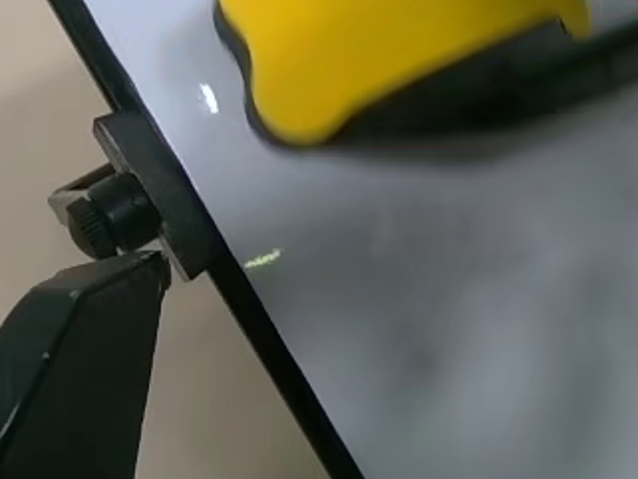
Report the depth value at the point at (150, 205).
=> About 11.9 cm
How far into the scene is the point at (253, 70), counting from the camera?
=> About 12.8 cm
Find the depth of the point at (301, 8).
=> About 12.7 cm
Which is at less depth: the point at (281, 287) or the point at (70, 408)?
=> The point at (70, 408)
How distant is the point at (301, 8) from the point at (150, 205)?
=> About 4.0 cm
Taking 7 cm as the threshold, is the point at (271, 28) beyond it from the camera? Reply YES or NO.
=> YES
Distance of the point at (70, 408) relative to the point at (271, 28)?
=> About 7.4 cm
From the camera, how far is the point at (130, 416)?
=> About 9.2 cm
